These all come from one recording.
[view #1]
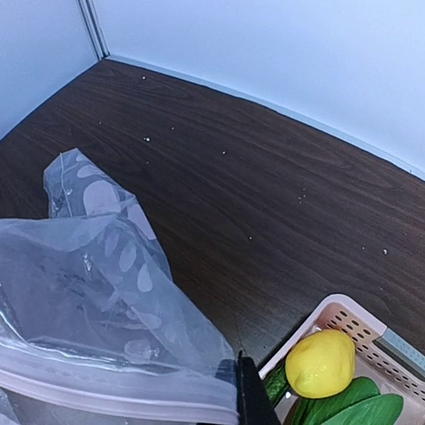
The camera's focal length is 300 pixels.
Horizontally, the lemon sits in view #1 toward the right.
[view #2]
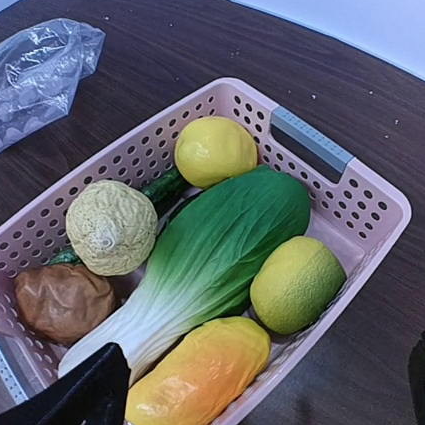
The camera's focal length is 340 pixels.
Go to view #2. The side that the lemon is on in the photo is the right.
